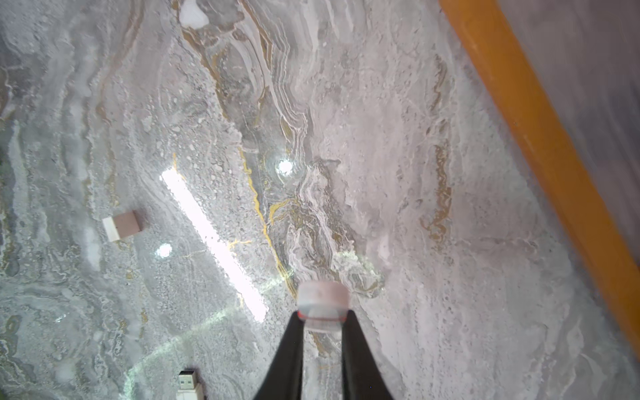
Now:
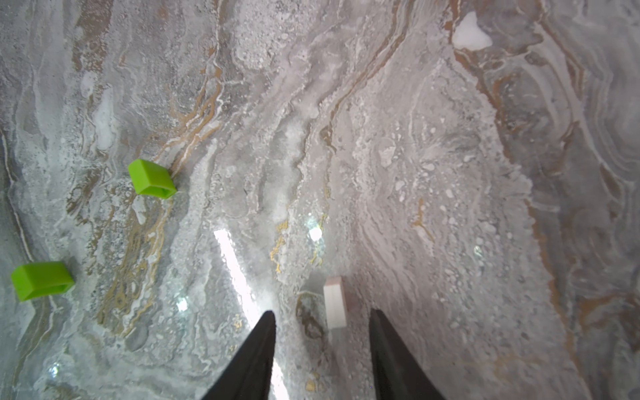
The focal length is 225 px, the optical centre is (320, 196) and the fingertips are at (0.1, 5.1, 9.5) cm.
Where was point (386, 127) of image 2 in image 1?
[143, 100]
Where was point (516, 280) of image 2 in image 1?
[236, 199]
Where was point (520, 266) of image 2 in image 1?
[237, 190]
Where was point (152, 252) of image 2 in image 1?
out of view
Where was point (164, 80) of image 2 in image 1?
out of view
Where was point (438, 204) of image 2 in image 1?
[185, 156]
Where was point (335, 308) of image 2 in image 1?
[110, 230]
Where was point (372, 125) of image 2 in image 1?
[132, 99]
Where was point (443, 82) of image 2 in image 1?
[177, 59]
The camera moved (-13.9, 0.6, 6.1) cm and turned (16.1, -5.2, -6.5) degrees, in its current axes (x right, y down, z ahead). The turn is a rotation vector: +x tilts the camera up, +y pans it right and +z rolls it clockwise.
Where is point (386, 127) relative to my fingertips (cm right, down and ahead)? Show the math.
Same point in image 1: (143, 100)
Lens distortion: small
Without the rotation = (143, 100) rotated by (-16.1, 5.2, 6.5) degrees = (193, 156)
Disparity in x = 193 - 386 = -193 px
Pixels from centre = 193 - 320 = -127 px
Depth = (focal length * move right - pixels from centre * move ahead) / disparity = (225 * (-13.9) - (-127) * 6.1) / (-193) = (-3127.5 - (-774.7)) / (-193) = -2352.8 / (-193) = 12.2 cm
Right of the camera ~ 3.6 cm
Down from the camera ~ -3.5 cm
Offset = (right, down, depth) - fingertips = (3.6, -3.5, 12.2) - (0.1, 5.1, 9.5) = (3.5, -8.6, 2.7) cm
Between the fingers? no
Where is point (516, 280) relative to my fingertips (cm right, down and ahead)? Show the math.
Same point in image 1: (236, 199)
Lens distortion: small
Without the rotation = (236, 199) rotated by (-16.1, 5.2, 6.5) degrees = (253, 254)
Disparity in x = 253 - 516 = -263 px
Pixels from centre = 253 - 320 = -67 px
Depth = (focal length * move right - pixels from centre * move ahead) / disparity = (225 * (-13.9) - (-67) * 6.1) / (-263) = (-3127.5 - (-408.7)) / (-263) = -2718.8 / (-263) = 10.3 cm
Right of the camera ~ 9.0 cm
Down from the camera ~ 3.6 cm
Offset = (right, down, depth) - fingertips = (9.0, 3.6, 10.3) - (0.1, 5.1, 9.5) = (8.9, -1.5, 0.8) cm
Between the fingers? no
